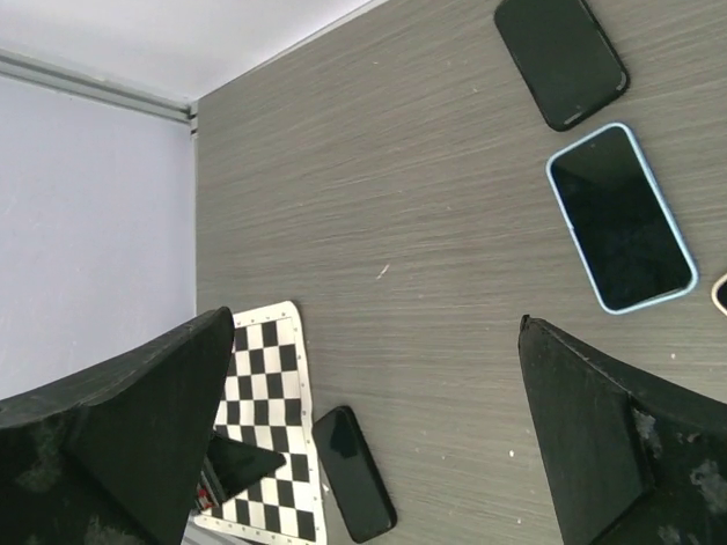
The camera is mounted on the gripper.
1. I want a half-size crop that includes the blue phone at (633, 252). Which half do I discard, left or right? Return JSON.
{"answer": "left"}
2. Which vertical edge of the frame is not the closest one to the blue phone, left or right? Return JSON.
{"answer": "left"}
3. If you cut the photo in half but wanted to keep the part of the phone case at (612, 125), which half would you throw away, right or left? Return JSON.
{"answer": "left"}
